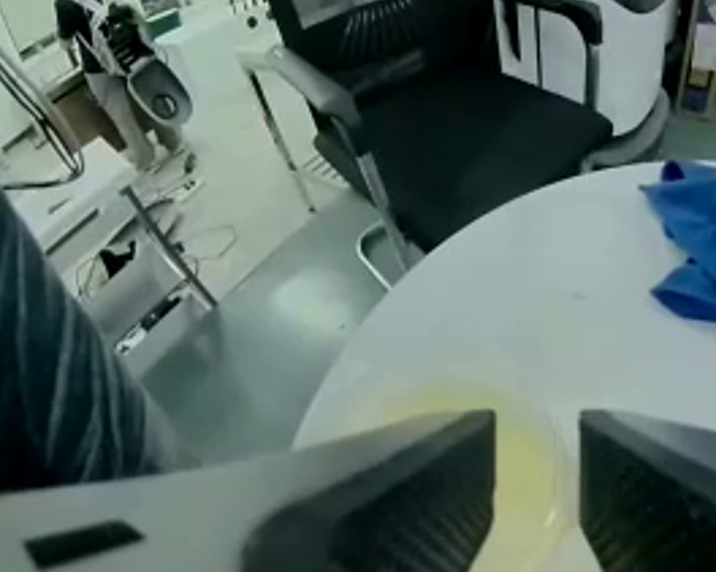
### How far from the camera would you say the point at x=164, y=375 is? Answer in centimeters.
132.6 centimeters.

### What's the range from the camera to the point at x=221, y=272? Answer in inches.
71.1 inches.

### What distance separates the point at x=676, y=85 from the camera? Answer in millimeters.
1147 millimeters.

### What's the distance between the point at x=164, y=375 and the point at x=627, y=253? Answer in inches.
54.3 inches.

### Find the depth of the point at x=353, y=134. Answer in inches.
21.0 inches.

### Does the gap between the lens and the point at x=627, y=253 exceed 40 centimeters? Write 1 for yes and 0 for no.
0

